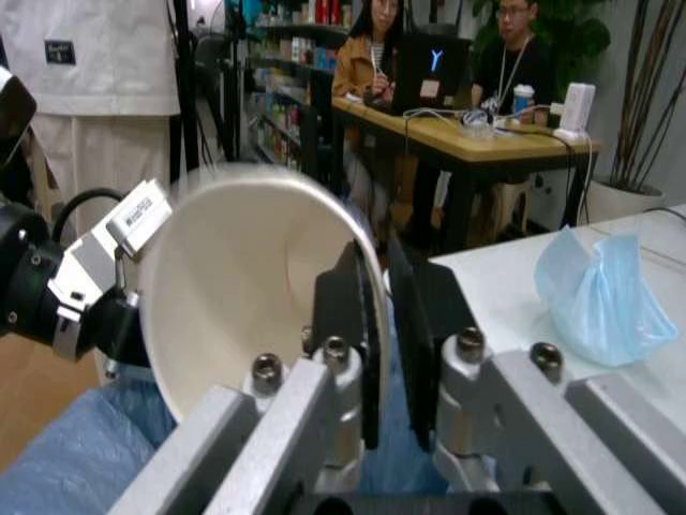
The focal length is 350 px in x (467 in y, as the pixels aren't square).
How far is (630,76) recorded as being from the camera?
6.436ft

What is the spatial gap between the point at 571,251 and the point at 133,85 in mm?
822

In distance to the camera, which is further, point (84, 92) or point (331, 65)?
point (331, 65)

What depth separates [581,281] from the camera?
10.88 inches

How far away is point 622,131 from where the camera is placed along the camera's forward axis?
206.8 cm

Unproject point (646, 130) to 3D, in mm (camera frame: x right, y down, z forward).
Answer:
(1846, -593, 2089)

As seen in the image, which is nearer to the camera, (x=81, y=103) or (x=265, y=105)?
(x=81, y=103)

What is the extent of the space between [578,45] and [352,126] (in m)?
1.628

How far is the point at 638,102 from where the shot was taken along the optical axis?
1.988 meters

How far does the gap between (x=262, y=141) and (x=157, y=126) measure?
335.8cm

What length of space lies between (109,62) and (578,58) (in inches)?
102.63

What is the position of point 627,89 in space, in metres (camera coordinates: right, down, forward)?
(1.658, -0.746, 2.002)

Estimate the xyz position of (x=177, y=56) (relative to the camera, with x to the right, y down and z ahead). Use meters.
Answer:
(-0.386, -0.360, 0.809)

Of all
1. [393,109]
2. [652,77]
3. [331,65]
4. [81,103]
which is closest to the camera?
[81,103]

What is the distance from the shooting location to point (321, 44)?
2.930 m

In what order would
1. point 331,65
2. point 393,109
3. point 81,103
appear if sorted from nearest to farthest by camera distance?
point 81,103 < point 393,109 < point 331,65

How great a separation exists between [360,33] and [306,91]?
46.25 inches

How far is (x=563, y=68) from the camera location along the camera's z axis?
2316 mm

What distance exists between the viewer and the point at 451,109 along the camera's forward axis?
1.677 m

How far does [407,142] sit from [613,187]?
148.8 cm

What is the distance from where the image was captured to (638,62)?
2.022 metres

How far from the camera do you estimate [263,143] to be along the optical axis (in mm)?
3995
